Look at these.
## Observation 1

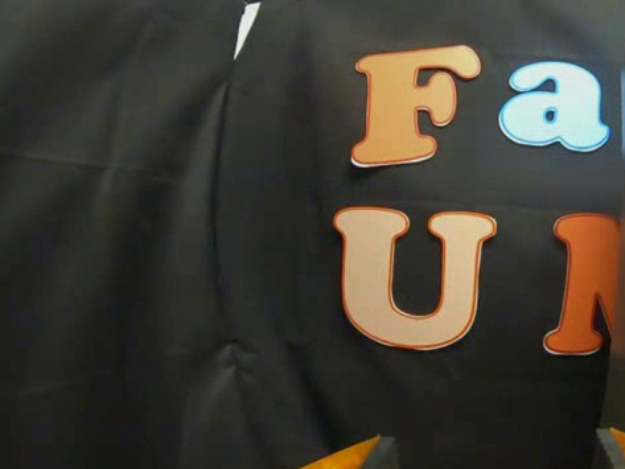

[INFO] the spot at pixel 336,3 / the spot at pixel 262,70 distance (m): 0.287
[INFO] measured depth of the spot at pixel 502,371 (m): 0.728
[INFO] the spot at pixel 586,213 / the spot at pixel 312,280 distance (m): 0.597
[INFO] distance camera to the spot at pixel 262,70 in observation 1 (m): 1.017
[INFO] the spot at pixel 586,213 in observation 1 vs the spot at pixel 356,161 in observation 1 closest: spot at pixel 586,213 in observation 1
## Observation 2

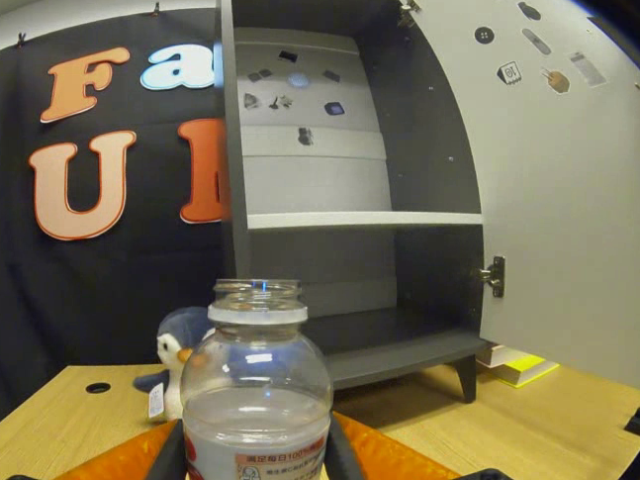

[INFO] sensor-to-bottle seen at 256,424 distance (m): 0.089
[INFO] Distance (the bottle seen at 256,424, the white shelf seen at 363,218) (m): 0.277
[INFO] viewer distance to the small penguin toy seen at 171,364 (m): 0.346
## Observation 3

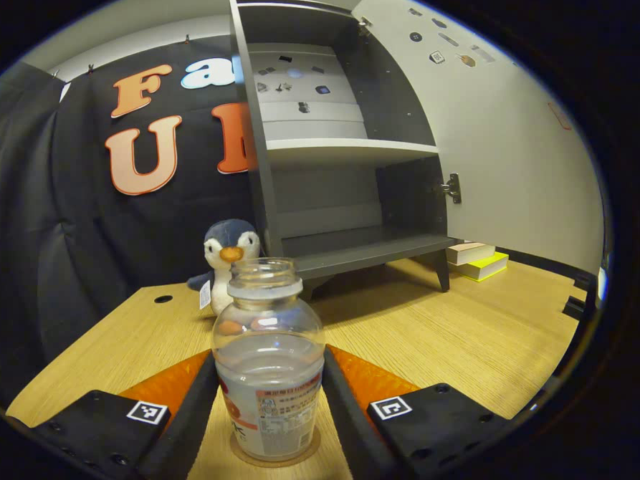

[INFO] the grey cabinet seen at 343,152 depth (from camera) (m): 0.352
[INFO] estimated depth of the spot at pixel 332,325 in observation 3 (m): 0.380
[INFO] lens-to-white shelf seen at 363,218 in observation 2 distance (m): 0.340
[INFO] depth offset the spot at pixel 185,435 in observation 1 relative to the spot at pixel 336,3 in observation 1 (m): -0.192
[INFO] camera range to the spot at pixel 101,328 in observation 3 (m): 0.310
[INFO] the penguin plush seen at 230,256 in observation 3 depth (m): 0.347
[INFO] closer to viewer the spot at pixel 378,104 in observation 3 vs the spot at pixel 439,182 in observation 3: spot at pixel 439,182 in observation 3
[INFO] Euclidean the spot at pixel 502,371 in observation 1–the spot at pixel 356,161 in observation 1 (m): 0.582
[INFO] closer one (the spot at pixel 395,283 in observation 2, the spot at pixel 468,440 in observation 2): spot at pixel 468,440 in observation 2
